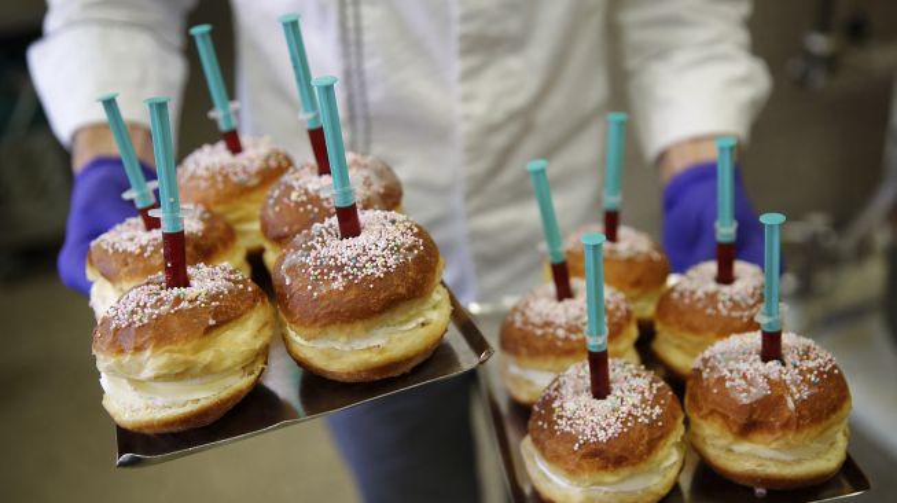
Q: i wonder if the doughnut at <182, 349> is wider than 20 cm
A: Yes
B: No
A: B
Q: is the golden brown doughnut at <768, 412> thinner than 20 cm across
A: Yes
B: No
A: A
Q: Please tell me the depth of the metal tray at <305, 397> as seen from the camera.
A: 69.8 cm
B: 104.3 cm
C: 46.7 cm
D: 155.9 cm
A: A
